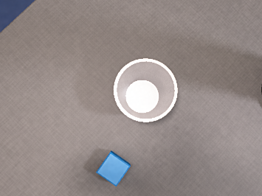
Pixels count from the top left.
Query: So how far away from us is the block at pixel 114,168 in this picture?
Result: 41.0 cm
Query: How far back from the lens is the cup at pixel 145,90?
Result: 44.5 cm
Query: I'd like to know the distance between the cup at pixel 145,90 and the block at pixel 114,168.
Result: 10.8 cm
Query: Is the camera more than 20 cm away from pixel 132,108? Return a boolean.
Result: true
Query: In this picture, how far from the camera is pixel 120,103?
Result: 37.5 cm
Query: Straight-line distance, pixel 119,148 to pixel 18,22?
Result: 20.8 cm
